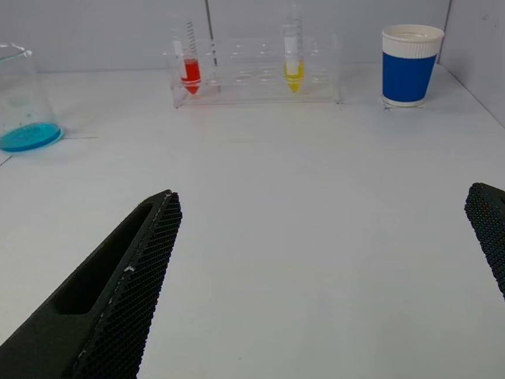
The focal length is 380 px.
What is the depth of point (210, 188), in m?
0.376
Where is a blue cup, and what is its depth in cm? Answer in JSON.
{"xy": [411, 41], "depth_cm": 45.6}
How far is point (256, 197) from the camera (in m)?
0.362
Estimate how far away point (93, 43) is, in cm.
65.8
